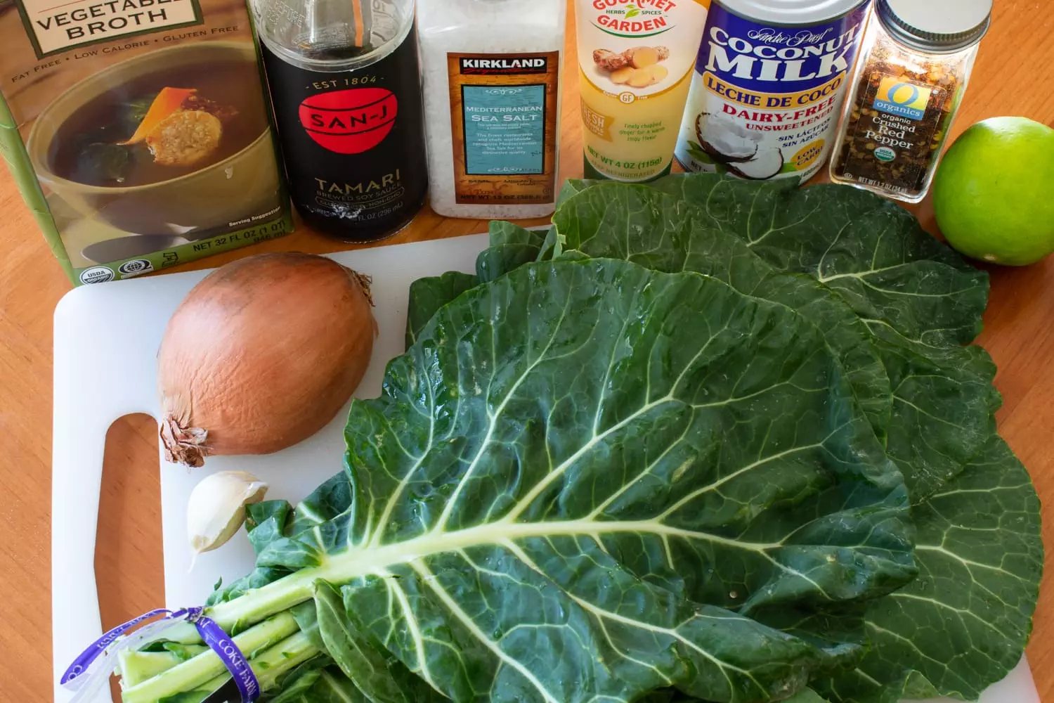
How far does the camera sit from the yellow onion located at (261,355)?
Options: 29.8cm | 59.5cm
59.5cm
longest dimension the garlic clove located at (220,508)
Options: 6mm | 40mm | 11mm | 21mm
40mm
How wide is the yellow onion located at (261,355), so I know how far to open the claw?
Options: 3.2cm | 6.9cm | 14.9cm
6.9cm
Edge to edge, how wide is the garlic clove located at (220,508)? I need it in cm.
2.2cm.
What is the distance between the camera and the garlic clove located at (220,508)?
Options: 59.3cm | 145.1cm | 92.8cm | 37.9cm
59.3cm
